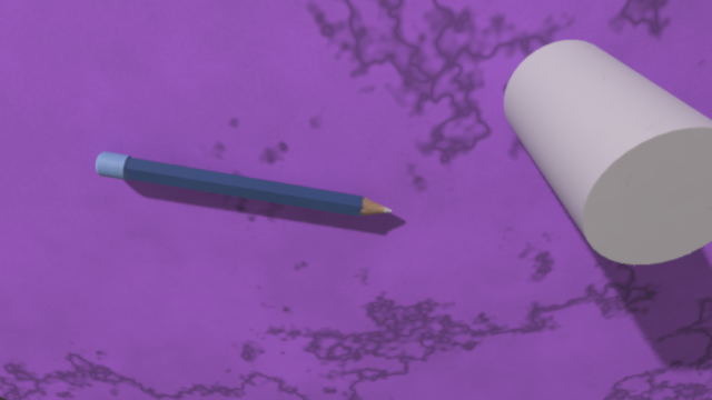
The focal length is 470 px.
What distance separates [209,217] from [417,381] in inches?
5.18

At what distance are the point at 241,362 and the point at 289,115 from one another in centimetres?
13.0

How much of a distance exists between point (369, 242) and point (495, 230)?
0.159 feet

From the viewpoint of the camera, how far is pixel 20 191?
0.557 feet

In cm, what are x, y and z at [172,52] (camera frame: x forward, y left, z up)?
(14.3, 5.5, 4.5)

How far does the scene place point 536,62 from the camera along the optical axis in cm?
13.9

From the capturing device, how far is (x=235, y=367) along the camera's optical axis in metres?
0.225

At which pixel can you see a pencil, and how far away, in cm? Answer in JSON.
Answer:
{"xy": [234, 185], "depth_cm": 16.0}

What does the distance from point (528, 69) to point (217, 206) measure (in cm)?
11.5

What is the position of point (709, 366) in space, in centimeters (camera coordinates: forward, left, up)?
(22.8, -17.1, -8.0)

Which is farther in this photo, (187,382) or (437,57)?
(187,382)

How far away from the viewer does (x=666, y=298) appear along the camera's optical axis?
20.3 centimetres

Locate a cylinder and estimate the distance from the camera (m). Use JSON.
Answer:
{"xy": [615, 151], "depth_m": 0.095}

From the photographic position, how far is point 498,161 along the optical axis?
16.5 centimetres

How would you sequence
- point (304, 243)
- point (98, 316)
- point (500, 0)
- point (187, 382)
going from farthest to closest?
1. point (187, 382)
2. point (98, 316)
3. point (304, 243)
4. point (500, 0)

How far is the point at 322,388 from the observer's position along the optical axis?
23.5 centimetres

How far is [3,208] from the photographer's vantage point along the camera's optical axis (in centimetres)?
17.4

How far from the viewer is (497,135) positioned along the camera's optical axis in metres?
0.159

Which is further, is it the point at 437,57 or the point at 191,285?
the point at 191,285
